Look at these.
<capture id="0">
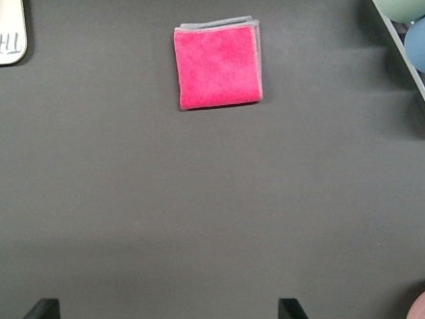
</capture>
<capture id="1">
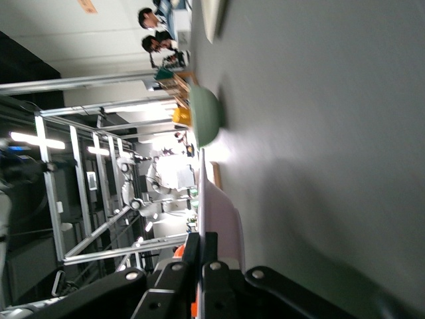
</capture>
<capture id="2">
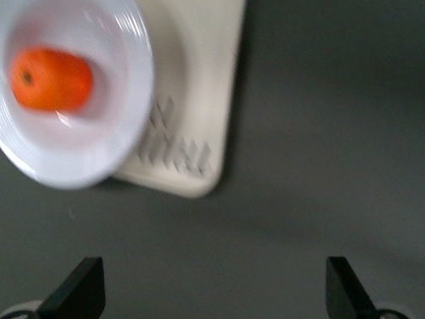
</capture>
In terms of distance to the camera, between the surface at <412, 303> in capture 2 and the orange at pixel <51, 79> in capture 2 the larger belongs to the orange at pixel <51, 79> in capture 2.
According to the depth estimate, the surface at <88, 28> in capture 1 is 152.3 inches from the camera.
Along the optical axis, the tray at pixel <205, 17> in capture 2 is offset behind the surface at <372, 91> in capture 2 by 1.8 inches.
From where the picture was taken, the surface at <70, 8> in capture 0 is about 22.0 inches away.
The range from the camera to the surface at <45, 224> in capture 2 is 18.0 inches.
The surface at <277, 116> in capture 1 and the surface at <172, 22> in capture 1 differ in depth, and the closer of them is the surface at <277, 116> in capture 1.
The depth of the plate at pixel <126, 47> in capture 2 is 14.1 inches.
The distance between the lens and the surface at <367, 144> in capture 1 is 4.4 inches.
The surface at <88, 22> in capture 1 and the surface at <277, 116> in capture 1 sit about 176.0 inches from each other.
